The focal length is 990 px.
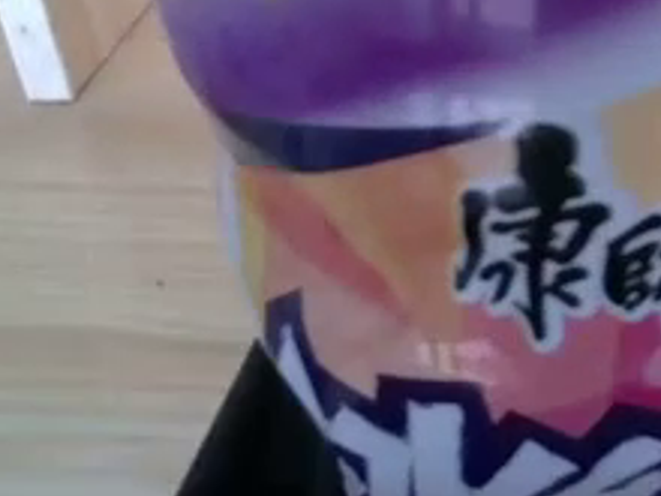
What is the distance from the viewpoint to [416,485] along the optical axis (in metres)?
0.076

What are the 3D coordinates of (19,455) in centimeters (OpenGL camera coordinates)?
(-7.1, -4.8, -23.8)

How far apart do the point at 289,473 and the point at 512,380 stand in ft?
0.095

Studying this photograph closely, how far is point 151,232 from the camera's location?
303 millimetres

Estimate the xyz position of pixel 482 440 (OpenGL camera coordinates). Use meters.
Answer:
(0.011, -0.014, -0.071)

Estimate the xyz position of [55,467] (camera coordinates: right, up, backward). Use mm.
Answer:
(-61, -50, -233)

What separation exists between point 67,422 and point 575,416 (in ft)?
0.644

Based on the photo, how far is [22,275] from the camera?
0.295 m

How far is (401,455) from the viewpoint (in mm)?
75

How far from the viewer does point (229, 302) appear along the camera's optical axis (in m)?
0.272

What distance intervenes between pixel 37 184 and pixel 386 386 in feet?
0.916

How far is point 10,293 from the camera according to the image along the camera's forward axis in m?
0.289

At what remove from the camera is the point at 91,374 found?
25.7 centimetres

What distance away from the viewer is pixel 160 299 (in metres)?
0.277

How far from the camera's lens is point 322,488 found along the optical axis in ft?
0.279
